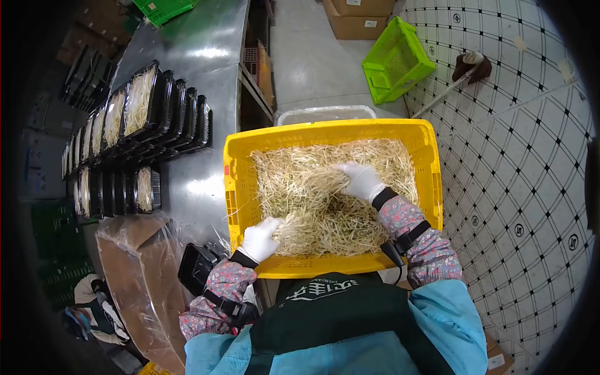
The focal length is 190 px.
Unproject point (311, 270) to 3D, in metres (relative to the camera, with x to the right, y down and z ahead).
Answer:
(0.011, 0.229, 0.482)

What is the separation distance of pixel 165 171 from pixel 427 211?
0.90 metres

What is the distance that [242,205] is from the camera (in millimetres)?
498

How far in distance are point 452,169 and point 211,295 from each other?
126.0 cm

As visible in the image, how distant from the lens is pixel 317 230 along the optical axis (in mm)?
607

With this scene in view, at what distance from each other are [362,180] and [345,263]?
23.9 cm

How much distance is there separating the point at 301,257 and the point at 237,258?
23.0 cm

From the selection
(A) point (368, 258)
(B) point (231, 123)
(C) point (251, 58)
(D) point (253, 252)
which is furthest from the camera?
(C) point (251, 58)

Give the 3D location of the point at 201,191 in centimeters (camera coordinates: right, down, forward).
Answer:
(-35.3, 2.0, 57.0)

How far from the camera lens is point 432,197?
0.45m

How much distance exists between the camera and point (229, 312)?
1.074 feet

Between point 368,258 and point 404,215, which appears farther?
point 368,258

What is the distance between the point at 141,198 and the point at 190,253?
28.8 centimetres

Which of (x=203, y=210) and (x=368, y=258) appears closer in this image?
(x=368, y=258)

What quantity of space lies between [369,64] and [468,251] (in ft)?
5.13

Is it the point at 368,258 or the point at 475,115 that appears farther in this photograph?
the point at 475,115

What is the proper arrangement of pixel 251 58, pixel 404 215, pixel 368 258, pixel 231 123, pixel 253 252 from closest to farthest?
pixel 404 215, pixel 253 252, pixel 368 258, pixel 231 123, pixel 251 58

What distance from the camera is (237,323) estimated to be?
0.33 meters

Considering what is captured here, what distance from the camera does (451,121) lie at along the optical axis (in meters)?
0.82

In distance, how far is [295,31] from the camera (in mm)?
1387

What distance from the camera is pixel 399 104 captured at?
1307 mm

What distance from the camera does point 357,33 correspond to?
1.21 m

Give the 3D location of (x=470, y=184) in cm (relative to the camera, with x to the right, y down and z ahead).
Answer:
(88.0, -0.5, 76.3)
